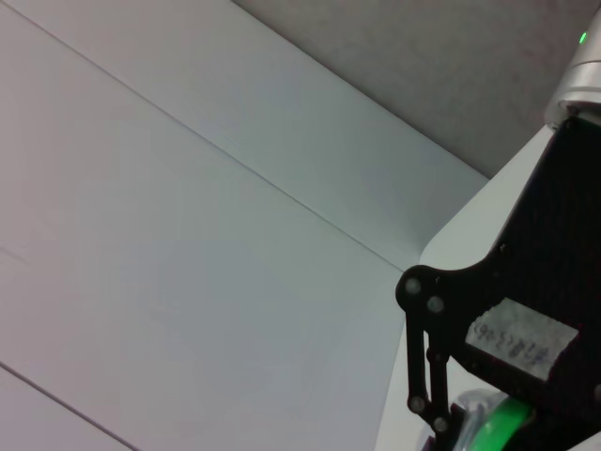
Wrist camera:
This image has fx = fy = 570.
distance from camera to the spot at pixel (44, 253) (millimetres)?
Close to 446 millimetres.
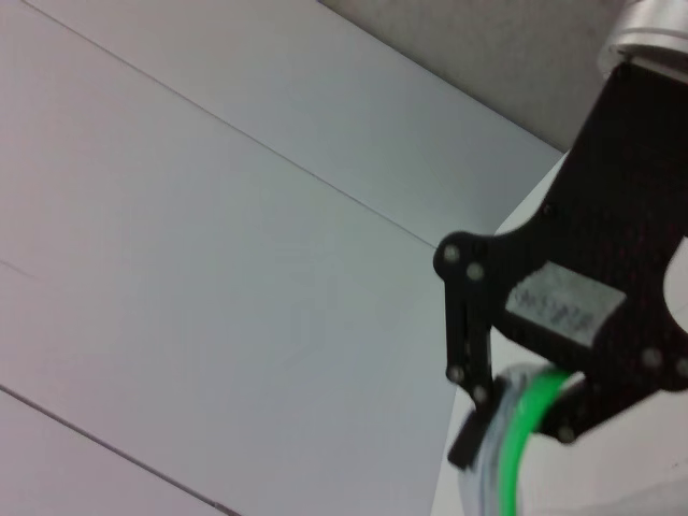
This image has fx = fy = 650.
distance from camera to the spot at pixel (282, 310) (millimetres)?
Close to 506 millimetres.
